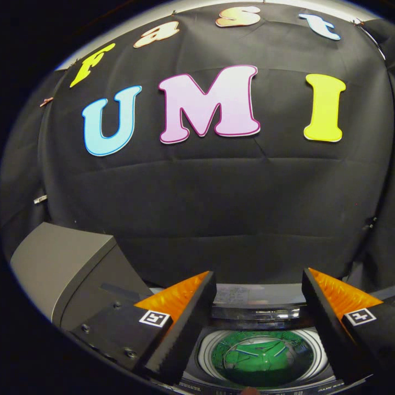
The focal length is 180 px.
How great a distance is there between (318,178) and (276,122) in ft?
0.904

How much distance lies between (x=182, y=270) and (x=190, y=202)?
0.414 m

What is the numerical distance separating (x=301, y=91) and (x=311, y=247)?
72.9 cm

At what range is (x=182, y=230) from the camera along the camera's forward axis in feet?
2.465

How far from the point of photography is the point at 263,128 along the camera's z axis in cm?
52.9

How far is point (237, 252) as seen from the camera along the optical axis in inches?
28.56

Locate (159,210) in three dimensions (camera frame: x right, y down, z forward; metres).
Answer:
(-0.160, 0.061, 0.743)

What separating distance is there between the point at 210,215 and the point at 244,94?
1.713ft

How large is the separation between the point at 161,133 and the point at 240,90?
32.2cm

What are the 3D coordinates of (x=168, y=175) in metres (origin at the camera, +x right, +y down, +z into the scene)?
(-0.113, -0.092, 0.678)

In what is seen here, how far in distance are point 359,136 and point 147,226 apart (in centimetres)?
96.9

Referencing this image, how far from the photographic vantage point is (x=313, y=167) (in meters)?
0.525

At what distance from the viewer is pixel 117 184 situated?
75.0 centimetres

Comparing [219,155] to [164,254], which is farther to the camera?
[164,254]

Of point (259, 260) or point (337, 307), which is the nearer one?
point (337, 307)

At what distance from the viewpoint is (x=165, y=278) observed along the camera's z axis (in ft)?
2.960

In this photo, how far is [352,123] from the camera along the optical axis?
1.362ft

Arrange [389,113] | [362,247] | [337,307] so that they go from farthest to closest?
[362,247], [389,113], [337,307]

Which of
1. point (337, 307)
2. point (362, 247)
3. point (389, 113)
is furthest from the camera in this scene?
point (362, 247)

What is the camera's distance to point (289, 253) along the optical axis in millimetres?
669

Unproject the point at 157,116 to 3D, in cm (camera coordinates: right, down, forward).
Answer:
(-17.6, -33.9, 60.2)

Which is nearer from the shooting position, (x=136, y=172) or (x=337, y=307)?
(x=337, y=307)

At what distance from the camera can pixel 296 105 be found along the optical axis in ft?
1.515
